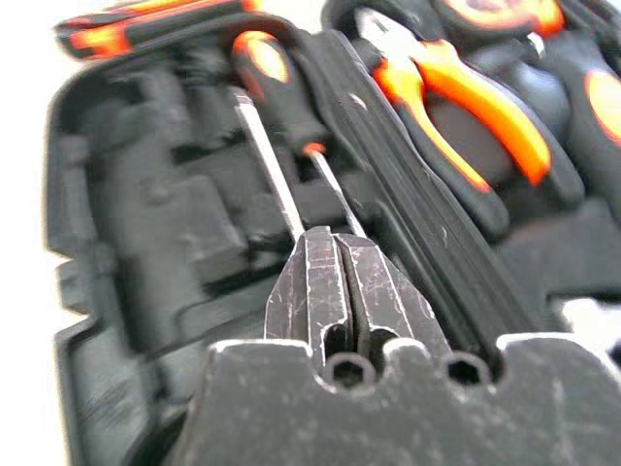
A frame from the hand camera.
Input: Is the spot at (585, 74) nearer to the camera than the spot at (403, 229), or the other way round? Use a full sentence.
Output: Looking at the spot at (403, 229) and the spot at (585, 74), the camera sits closer to the spot at (403, 229).
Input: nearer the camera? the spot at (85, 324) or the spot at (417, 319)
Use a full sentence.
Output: Between the spot at (85, 324) and the spot at (417, 319), the one that comes first in depth is the spot at (417, 319).
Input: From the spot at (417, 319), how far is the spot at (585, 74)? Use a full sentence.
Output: The actual distance between the spot at (417, 319) and the spot at (585, 74) is close to 19.0 cm.
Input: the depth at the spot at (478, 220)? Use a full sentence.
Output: In camera coordinates, the spot at (478, 220) has a depth of 15.1 cm.
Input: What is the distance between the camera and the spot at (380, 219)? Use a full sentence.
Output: The range from the camera to the spot at (380, 219) is 16.0 cm.
